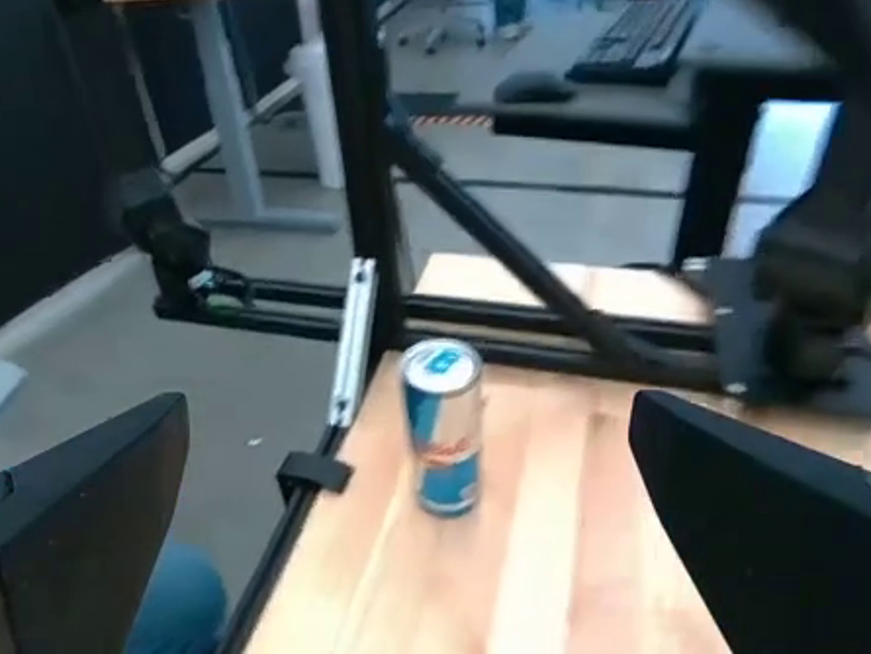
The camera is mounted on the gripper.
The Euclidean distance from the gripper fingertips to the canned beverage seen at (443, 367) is 0.316m.
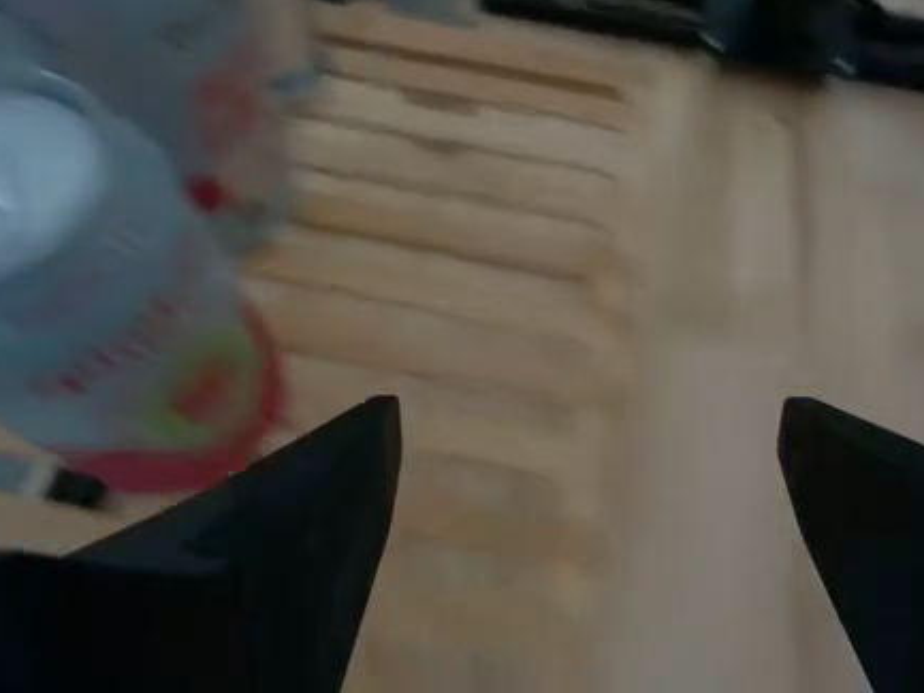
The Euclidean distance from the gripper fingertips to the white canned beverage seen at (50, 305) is 0.101m.
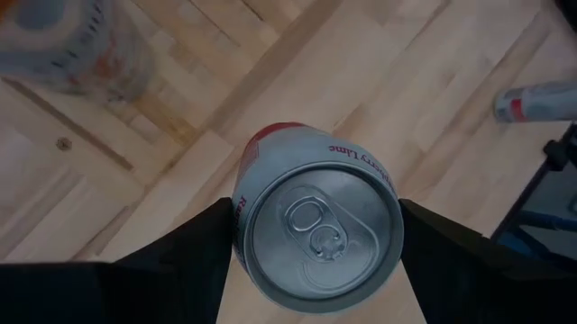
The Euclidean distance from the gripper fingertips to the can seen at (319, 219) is 0.017m.
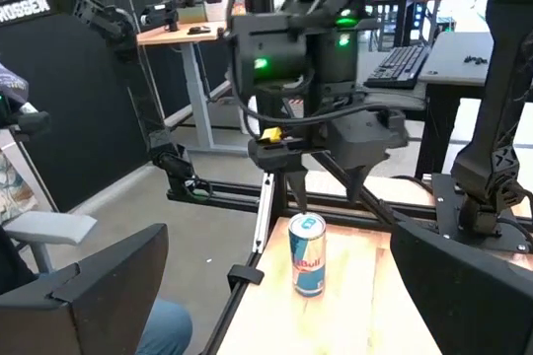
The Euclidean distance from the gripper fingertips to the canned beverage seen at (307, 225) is 0.357m.
